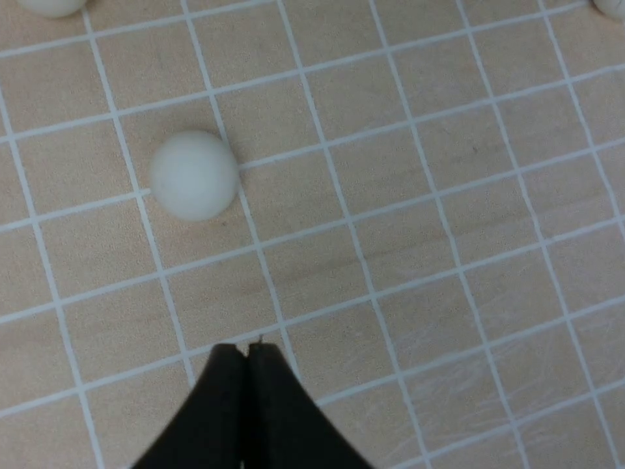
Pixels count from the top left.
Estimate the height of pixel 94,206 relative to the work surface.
Its height is 0.0 centimetres.
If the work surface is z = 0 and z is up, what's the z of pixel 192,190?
Its height is 3.2 centimetres.
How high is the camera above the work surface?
It's 27.3 centimetres up.
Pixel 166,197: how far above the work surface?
It's 2.6 centimetres up.
